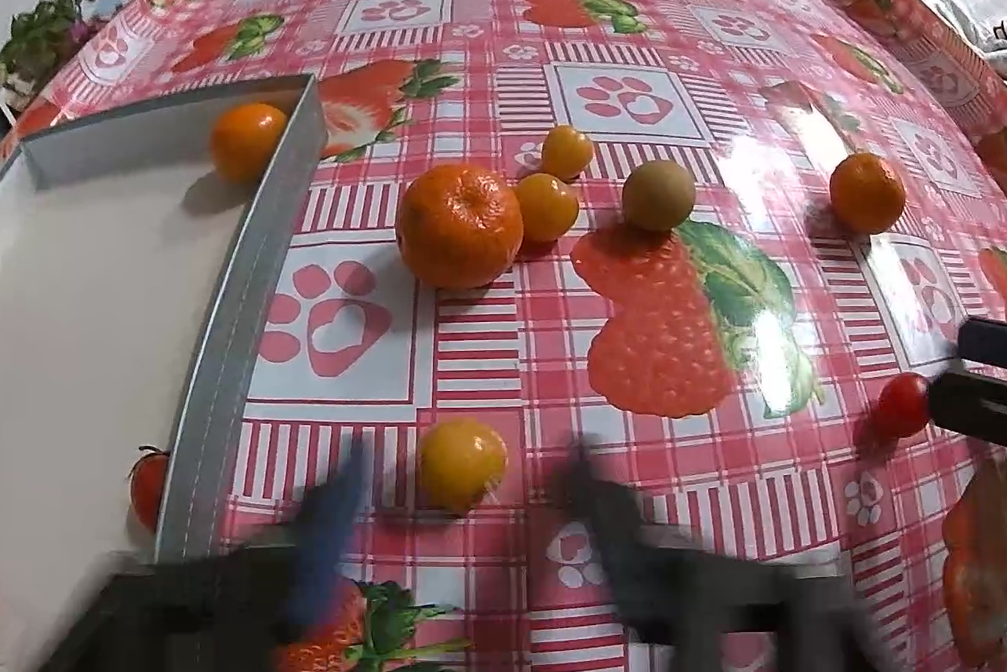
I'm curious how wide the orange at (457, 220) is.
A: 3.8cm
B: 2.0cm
A
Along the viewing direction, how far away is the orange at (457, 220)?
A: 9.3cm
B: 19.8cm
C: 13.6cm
C
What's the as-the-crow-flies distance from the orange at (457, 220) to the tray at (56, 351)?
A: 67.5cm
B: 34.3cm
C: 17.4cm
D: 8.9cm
C
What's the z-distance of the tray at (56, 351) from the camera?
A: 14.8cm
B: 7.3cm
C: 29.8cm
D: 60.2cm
A
